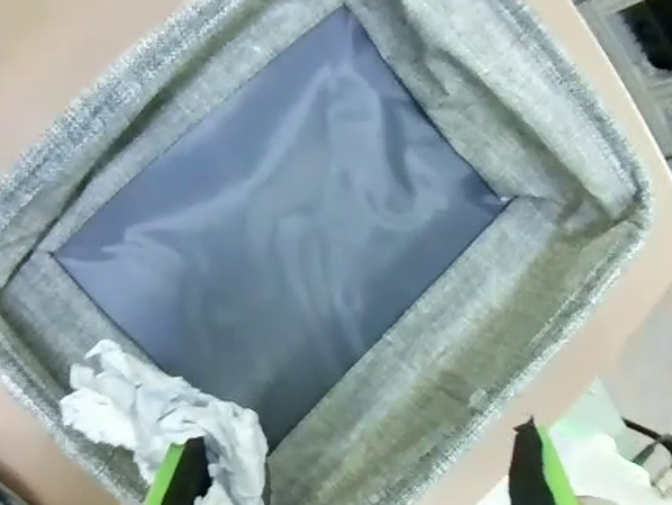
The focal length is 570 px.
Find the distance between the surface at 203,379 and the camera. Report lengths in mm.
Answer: 286 mm
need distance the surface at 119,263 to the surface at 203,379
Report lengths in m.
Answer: 0.074 m
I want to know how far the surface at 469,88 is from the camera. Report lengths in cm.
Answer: 28.8 cm
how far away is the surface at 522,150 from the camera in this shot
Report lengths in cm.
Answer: 31.2 cm
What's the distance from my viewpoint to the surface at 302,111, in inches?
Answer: 11.7 in
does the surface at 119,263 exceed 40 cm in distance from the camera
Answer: no
